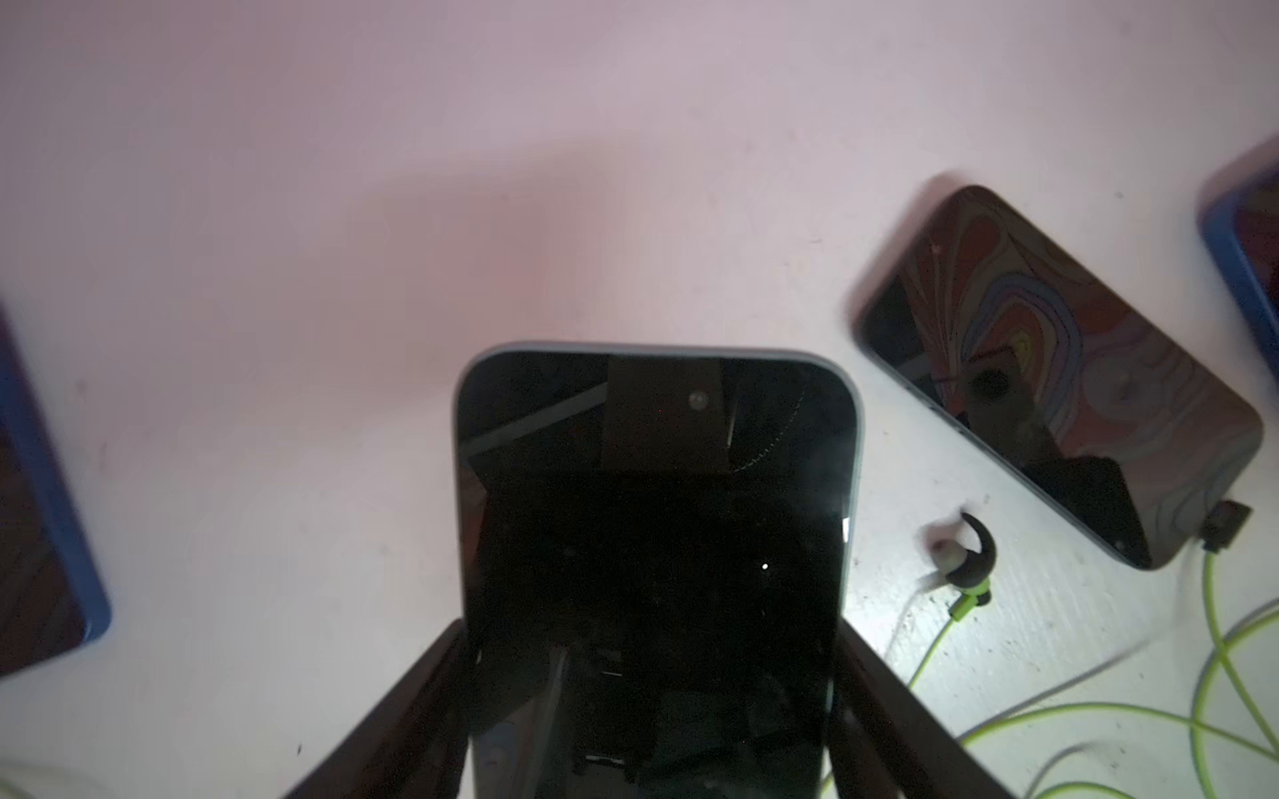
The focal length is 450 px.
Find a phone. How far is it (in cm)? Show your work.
Position in the image: (992, 323)
Endpoints: (996, 458), (1124, 301)
Size in the image = √((1124 - 996)² + (458 - 301)²) = 203 px
Actual size ≈ 7.2 cm
Depth = focal length · actual size / size in the image = 450 · 7.2 / 203 = 16.0 cm
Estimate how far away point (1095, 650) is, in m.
0.176
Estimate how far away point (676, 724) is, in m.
0.088
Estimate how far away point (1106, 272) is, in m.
0.174
